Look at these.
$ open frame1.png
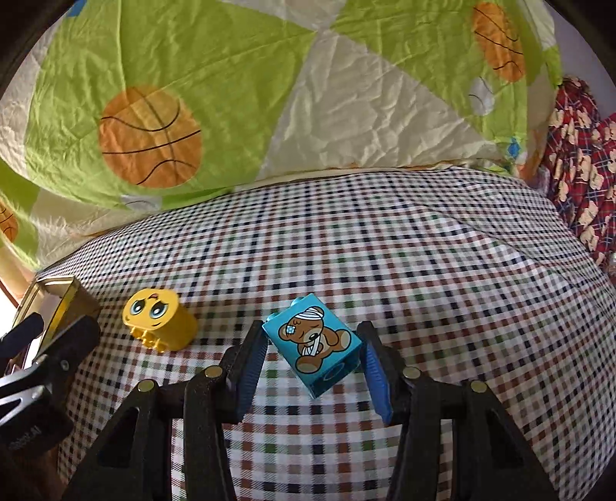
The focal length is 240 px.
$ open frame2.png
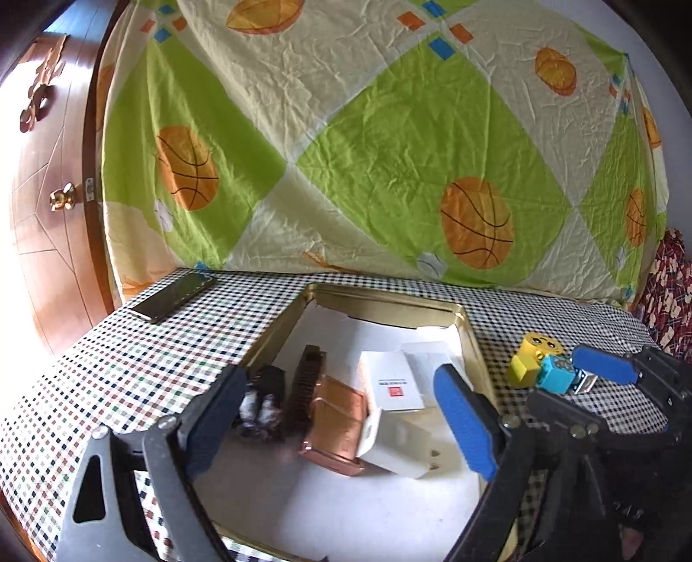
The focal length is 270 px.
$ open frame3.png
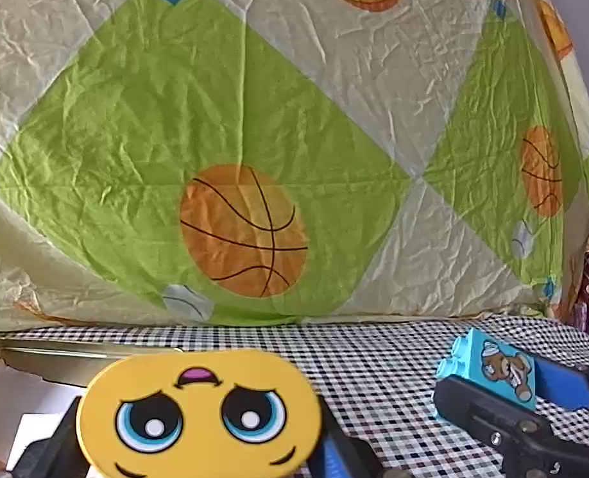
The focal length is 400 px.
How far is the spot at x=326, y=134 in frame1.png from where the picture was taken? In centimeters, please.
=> 26.5
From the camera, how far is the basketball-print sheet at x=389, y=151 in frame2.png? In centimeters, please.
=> 35.3
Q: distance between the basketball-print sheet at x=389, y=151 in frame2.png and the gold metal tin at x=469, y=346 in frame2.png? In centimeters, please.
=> 29.7
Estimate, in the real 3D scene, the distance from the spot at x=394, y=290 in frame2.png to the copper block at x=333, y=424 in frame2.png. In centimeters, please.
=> 30.6
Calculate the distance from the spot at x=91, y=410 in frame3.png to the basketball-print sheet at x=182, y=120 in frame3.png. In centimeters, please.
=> 39.0
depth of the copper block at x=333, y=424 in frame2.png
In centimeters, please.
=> 16.4
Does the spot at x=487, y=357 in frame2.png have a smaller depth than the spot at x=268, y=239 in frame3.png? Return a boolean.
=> True
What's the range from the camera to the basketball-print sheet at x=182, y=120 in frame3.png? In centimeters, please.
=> 41.6
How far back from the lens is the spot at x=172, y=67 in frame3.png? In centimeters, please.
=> 40.6
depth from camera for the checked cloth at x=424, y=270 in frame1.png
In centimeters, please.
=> 18.3
